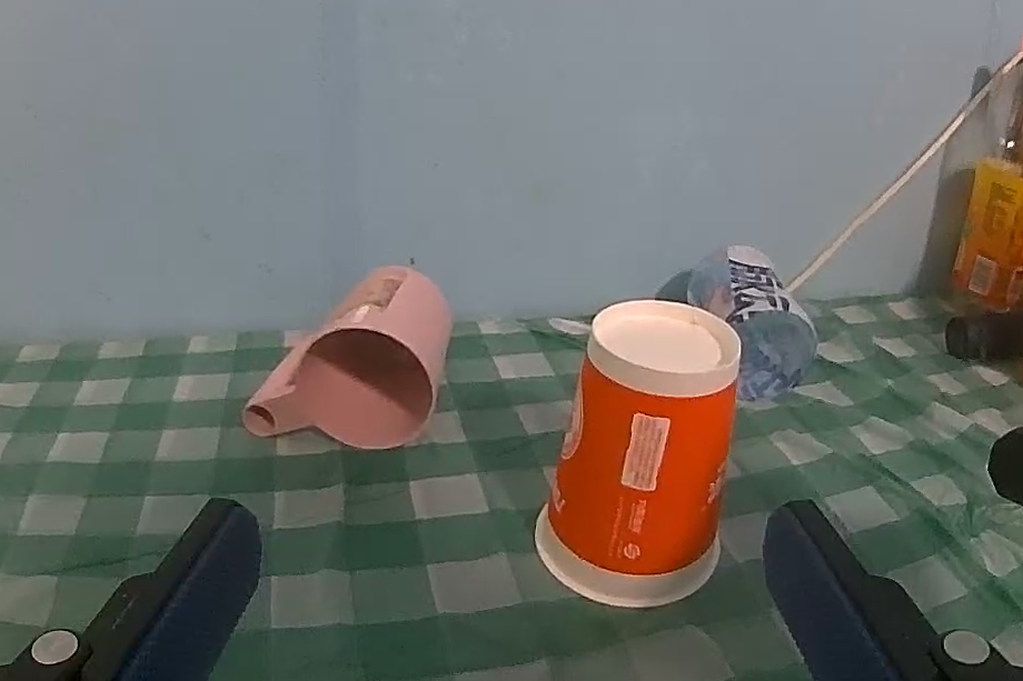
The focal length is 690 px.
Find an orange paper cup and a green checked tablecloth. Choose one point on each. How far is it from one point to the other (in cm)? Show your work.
Orange paper cup: pixel (642, 454), depth ≈ 24.8 cm
Green checked tablecloth: pixel (403, 632), depth ≈ 25.2 cm
Offset in the image plane ≈ 12.0 cm
Depth offset = 25.2 - 24.8 = 0.4 cm
Distance = √(offset in the image plane² + depth offset²) = √(12.0² + 0.4²) = 12.0 cm
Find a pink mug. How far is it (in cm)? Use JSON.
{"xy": [364, 377], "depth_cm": 39.0}
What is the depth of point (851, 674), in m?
0.075
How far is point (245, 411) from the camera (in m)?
0.361
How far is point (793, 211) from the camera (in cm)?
52.4
